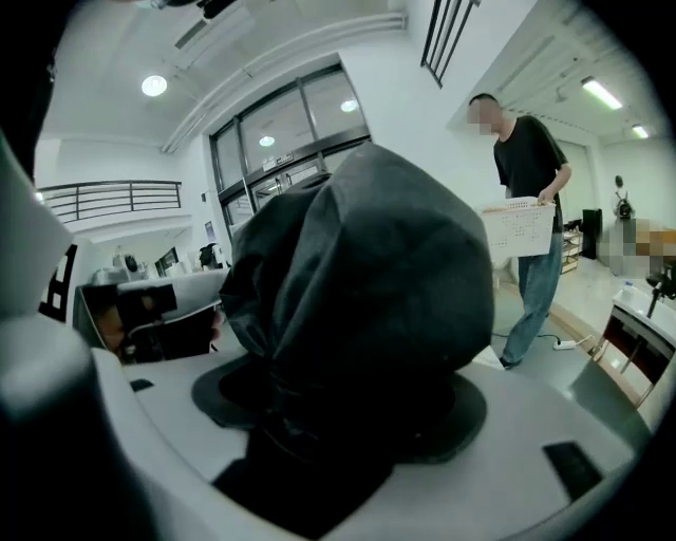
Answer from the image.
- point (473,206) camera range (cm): 189
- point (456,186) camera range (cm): 189
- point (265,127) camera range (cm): 249
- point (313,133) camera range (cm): 235
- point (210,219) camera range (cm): 303
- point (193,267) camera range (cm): 307
